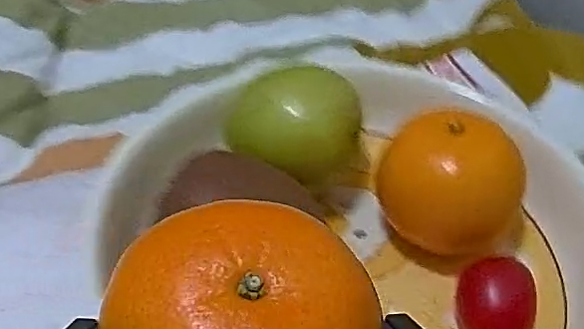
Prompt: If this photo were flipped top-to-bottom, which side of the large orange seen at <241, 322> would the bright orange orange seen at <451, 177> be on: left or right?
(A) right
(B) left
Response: A

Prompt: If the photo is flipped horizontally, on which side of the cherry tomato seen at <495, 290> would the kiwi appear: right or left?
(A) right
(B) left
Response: A

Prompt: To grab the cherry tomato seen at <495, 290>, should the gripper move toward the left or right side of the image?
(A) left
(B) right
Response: B

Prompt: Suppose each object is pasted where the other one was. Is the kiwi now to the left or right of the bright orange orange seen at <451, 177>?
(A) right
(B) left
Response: A

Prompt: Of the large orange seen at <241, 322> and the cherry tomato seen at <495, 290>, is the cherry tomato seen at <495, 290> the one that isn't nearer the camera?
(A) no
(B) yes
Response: B

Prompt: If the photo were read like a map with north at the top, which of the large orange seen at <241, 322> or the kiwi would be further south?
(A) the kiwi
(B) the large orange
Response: B

